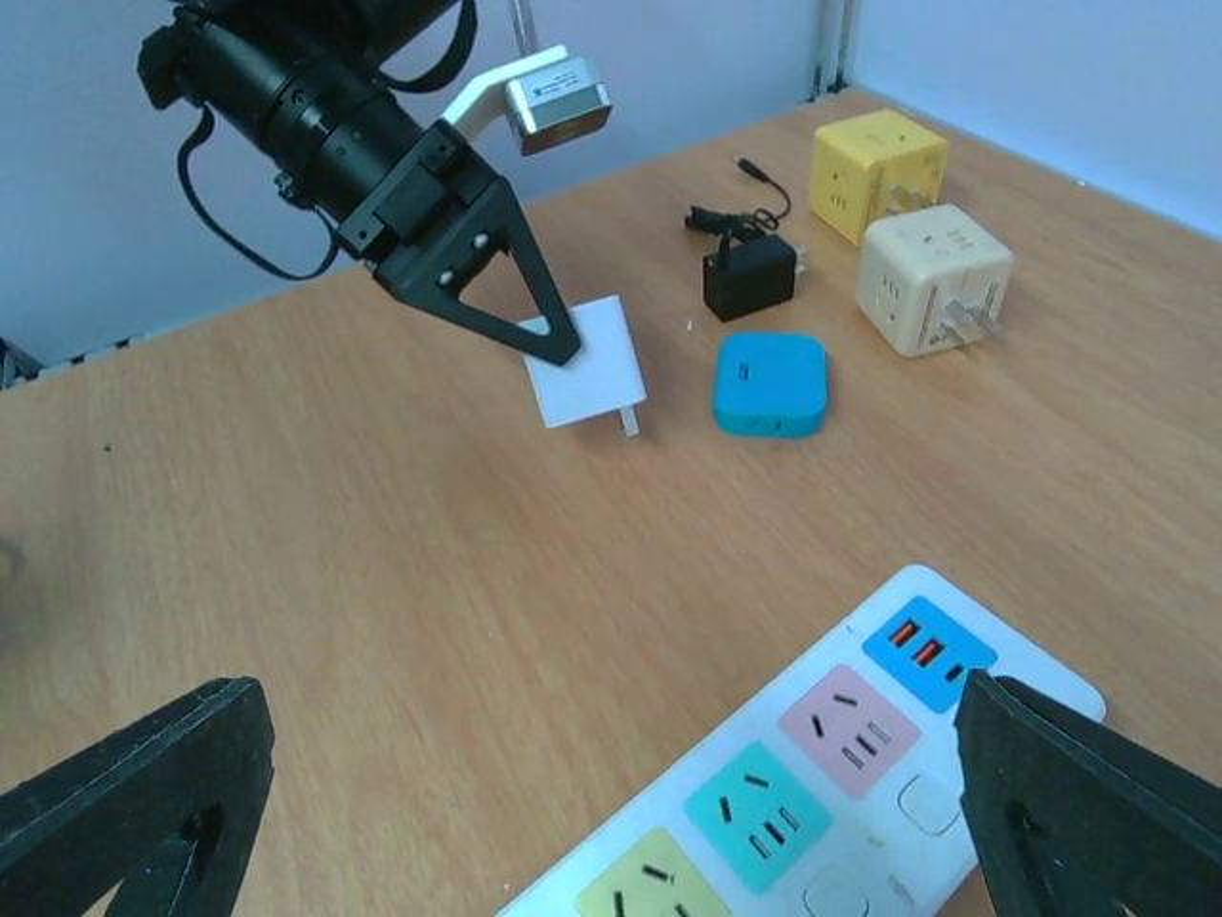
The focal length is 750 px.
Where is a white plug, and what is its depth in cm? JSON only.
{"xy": [930, 272], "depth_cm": 36.7}
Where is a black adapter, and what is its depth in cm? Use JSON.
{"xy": [749, 276], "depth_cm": 42.6}
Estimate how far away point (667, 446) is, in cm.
38.1
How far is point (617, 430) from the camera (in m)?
0.391
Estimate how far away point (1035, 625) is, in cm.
29.4
